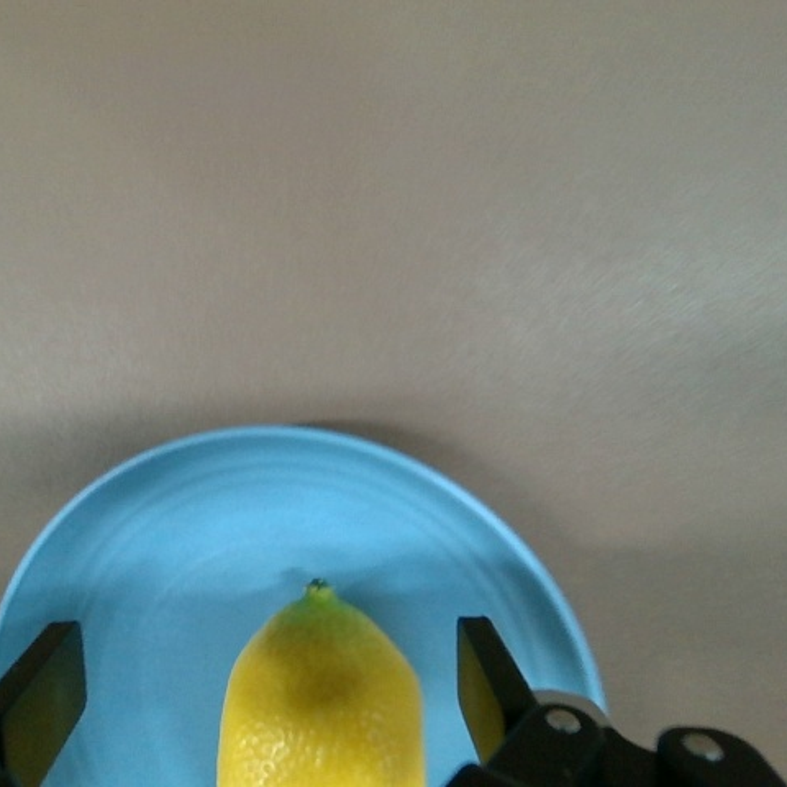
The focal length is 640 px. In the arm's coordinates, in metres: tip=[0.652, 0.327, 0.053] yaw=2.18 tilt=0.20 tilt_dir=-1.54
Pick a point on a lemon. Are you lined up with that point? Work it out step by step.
Lemon: at (322, 709)
Spot straight below the gripper: (297, 583)
Gap right in the image ≈ 0.013 m
Gap up in the image ≈ -0.020 m
Image right, in the arm's axes = (cos(yaw), sin(yaw)) = (cos(2.18), sin(2.18)) = (-0.572, 0.820)
Image up, in the arm's axes = (-sin(yaw), cos(yaw)) = (-0.820, -0.572)
Move = gap right × image right + gap up × image up = 0.013 × (-0.572, 0.820) + (-0.020) × (-0.820, -0.572) = (0.009, 0.022) m
New position = tip + move = (0.652, 0.327) + (0.009, 0.022) = (0.661, 0.349) m
Distance to move = √(0.009² + 0.022²) = 0.024 m
Lined up (within 0.02 m)? 0.024 ≥ 0.02, so no
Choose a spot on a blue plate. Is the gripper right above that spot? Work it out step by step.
Blue plate: at (191, 541)
Spot straight below the gripper: (297, 583)
Gap right in the image ≈ -0.039 m
Gap up in the image ≈ 0.011 m
Image right, in the arm's axes = (cos(yaw), sin(yaw)) = (cos(2.18), sin(2.18)) = (-0.572, 0.820)
Image up, in the arm's axes = (-sin(yaw), cos(yaw)) = (-0.820, -0.572)
Move = gap right × image right + gap up × image up = -0.039 × (-0.572, 0.820) + 0.011 × (-0.820, -0.572) = (0.013, -0.038) m
New position = tip + move = (0.652, 0.327) + (0.013, -0.038) = (0.665, 0.289) m
Distance to move = √(0.013² + (-0.038)²) = 0.040 m
Lined up (within 0.02 m)? 0.040 ≥ 0.02, so no
